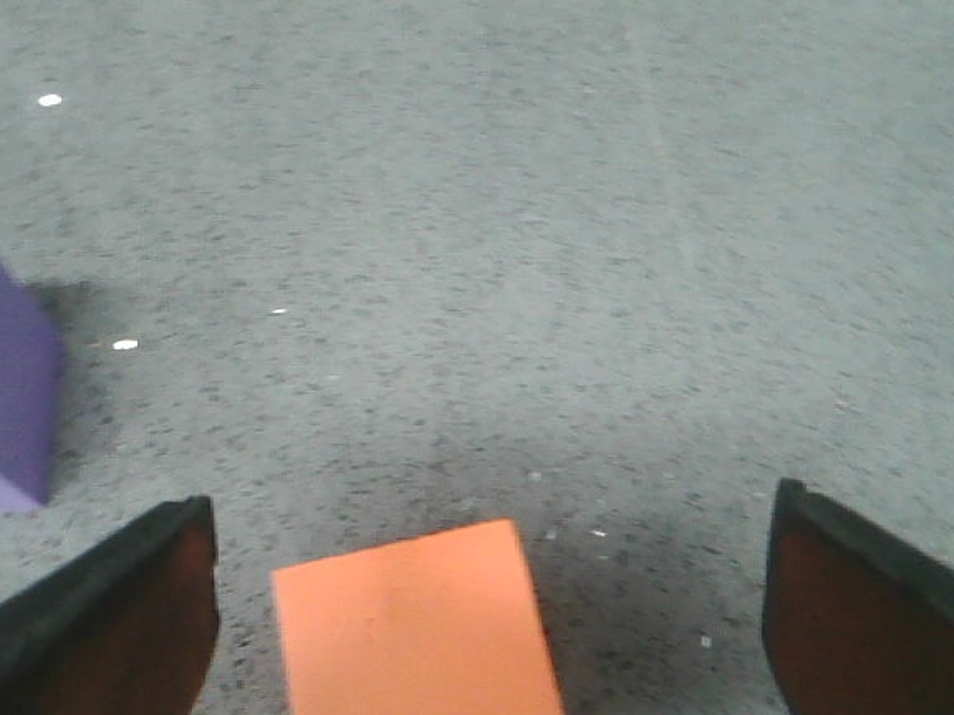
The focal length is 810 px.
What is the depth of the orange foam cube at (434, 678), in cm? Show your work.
True size ≈ 5.8 cm
Edge pixels: (292, 711), (549, 652)
Size in pixels = √((549 - 292)² + (711 - 652)²) = 264 px
Distance = focal length × true size / size in pixels = 810 × 5.8 / 264 = 17.8 cm
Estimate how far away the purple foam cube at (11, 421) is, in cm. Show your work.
True size ≈ 6.8 cm
Edge pixels: (11, 277), (11, 510)
Size in pixels = 510 - 277 = 233 px
Distance = focal length × true size / size in pixels = 810 × 6.8 / 233 = 23.6 cm
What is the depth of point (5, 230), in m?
0.290
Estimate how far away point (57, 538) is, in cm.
24.5
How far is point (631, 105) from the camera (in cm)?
35.1
